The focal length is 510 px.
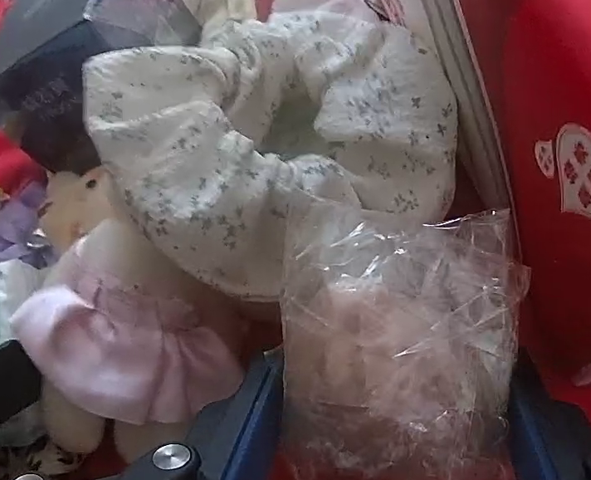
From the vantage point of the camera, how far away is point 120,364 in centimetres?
12.6

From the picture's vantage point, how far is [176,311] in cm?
13.2

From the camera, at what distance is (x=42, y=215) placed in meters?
0.173

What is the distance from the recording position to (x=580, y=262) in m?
0.084

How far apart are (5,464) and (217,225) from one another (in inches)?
4.81

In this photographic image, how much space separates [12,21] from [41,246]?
0.107 m

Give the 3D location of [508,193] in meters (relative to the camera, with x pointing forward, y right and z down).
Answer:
(0.111, 0.049, -0.011)

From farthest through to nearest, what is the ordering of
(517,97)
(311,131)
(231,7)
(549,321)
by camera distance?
(231,7)
(311,131)
(549,321)
(517,97)

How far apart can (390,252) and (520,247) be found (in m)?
0.038

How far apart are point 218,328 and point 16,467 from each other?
9.2 centimetres

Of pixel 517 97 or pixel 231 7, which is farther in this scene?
pixel 231 7

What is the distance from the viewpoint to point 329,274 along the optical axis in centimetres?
10.0

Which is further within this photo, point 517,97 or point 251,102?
point 251,102

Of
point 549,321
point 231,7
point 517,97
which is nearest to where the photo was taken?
point 517,97

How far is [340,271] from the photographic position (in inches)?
3.91

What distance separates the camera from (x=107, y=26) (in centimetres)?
16.6

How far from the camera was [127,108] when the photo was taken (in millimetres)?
120

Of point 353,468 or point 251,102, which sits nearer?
point 353,468

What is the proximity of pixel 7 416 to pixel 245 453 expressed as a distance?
8.3cm

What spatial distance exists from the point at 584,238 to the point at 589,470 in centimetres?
4.0

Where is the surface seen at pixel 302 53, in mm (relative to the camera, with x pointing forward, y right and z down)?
(139, 1, -52)

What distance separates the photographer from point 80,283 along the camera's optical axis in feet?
0.431

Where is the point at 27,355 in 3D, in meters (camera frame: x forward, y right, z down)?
(0.130, -0.078, 0.032)
